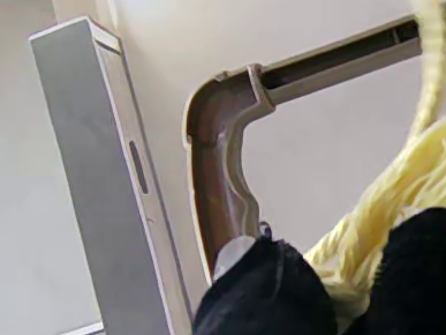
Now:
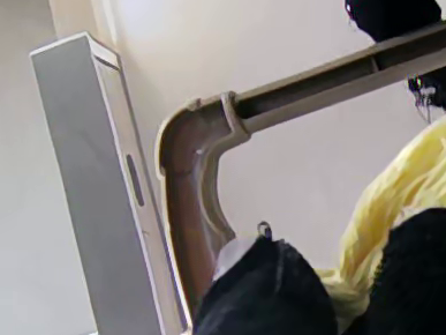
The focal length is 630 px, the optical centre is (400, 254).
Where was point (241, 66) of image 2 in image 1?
[246, 47]
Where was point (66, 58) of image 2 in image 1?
[66, 42]
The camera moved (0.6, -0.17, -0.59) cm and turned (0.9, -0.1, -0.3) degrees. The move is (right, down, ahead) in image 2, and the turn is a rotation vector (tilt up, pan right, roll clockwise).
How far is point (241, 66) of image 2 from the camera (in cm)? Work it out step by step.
Same point in image 1: (246, 47)
Lens distortion: small
Without the rotation = (246, 47) rotated by (-0.9, 0.1, 0.3) degrees = (249, 57)
Disparity in y = 57 - 66 = -9 px, too small to triangulate
Depth ≈ 39.2 cm
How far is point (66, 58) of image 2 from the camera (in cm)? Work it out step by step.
Same point in image 1: (66, 42)
Lens distortion: small
Without the rotation = (66, 42) rotated by (-0.9, 0.1, 0.3) degrees = (70, 51)
Disparity in y = 51 - 58 = -7 px, too small to triangulate
Depth ≈ 39.3 cm
